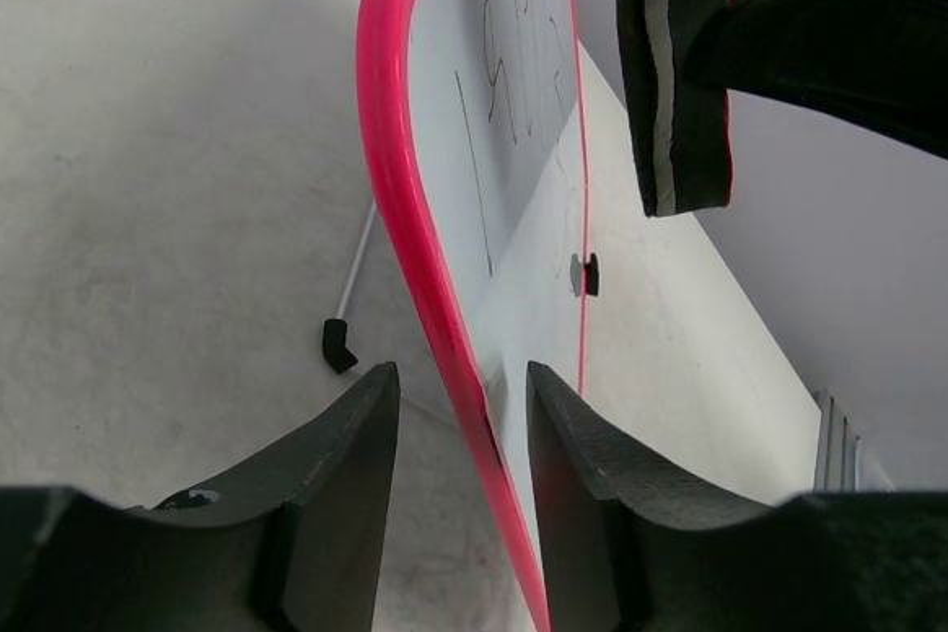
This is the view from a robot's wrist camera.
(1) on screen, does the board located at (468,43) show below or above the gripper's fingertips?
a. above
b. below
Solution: a
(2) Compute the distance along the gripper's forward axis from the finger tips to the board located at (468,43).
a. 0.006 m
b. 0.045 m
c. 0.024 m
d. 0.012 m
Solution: b
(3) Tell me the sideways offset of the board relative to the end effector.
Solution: 0.002 m to the right
